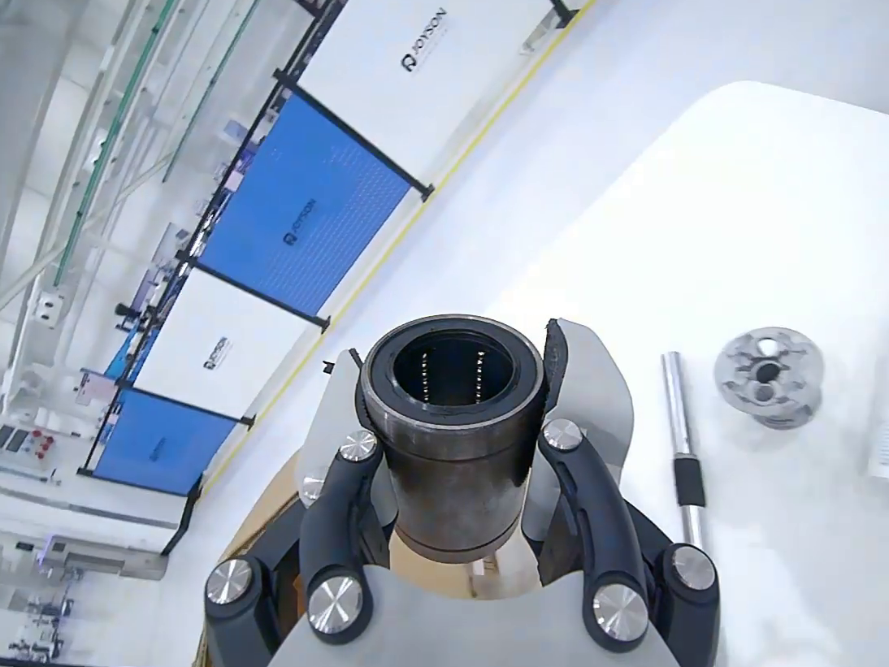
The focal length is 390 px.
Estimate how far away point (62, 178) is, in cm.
341.6
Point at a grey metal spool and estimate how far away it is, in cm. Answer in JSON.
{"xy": [768, 370], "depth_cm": 22.2}
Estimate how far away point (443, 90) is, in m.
2.48
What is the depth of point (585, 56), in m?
2.15
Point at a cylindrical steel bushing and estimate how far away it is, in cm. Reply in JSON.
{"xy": [453, 391], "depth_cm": 12.5}
